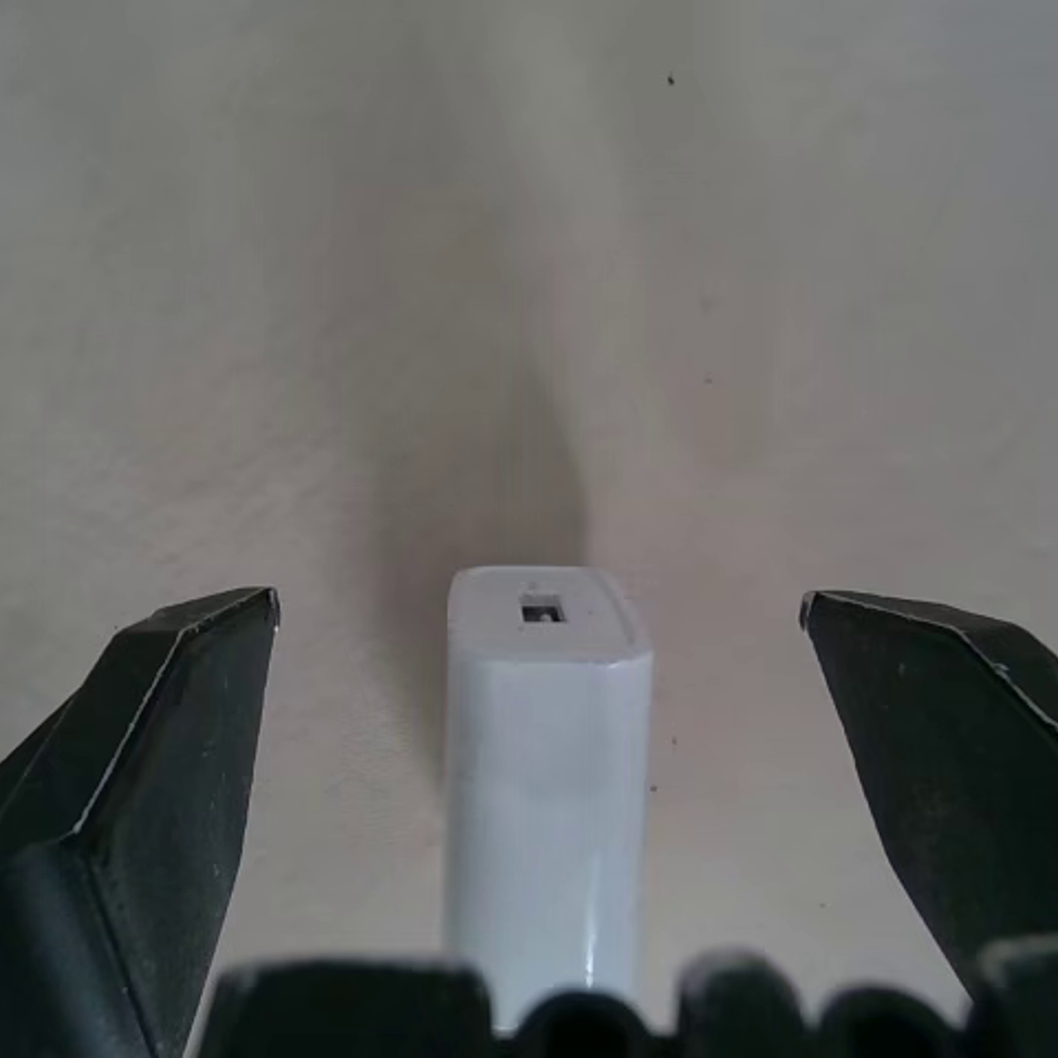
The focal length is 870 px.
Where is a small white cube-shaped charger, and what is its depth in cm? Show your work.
Position in the image: (547, 772)
Endpoints: (447, 796), (643, 799)
Apparent size = √((643 - 447)² + (799 - 796)²) = 196 px
Physical size ≈ 2.4 cm
Distance = focal length × physical size / apparent size = 870 × 2.4 / 196 = 10.7 cm
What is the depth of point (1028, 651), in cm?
7.4
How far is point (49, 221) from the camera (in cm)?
11.6
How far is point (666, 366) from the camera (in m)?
0.122
